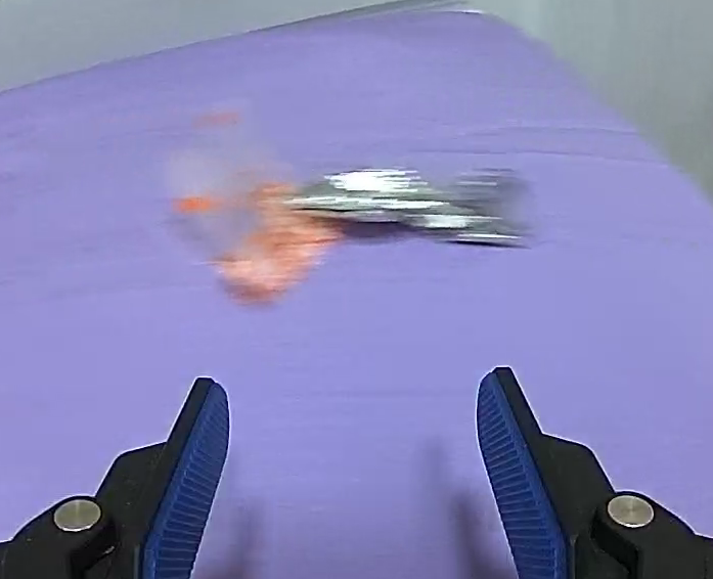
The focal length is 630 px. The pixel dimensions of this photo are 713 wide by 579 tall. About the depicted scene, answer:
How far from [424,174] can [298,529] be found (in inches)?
5.98

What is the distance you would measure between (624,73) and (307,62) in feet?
1.620

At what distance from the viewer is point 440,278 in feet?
0.689

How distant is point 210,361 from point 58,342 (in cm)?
5.8

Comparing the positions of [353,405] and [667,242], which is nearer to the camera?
[353,405]

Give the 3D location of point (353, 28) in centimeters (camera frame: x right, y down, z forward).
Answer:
(-0.2, -15.9, 36.0)

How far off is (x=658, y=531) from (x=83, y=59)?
0.634 m

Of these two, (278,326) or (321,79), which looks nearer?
(278,326)

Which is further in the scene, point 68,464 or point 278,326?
point 278,326

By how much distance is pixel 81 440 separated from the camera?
173mm

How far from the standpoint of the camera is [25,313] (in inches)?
8.27

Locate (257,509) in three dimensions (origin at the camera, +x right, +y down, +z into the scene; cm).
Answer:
(-2.6, 5.9, 15.8)

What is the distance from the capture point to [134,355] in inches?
7.69

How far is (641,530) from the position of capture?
0.248 feet

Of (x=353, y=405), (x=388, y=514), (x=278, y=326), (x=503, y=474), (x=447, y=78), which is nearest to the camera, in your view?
(x=503, y=474)

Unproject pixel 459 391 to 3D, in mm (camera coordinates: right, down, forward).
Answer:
(30, 30, 179)

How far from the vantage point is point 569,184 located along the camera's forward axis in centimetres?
24.4

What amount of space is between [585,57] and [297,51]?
52.0 centimetres

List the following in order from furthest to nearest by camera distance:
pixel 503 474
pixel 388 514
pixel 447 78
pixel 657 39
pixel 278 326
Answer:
pixel 657 39 > pixel 447 78 > pixel 278 326 > pixel 388 514 > pixel 503 474

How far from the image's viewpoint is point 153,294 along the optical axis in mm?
214

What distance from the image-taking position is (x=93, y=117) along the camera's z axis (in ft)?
1.007

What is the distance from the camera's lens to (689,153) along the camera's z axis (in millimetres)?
614

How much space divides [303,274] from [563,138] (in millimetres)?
138
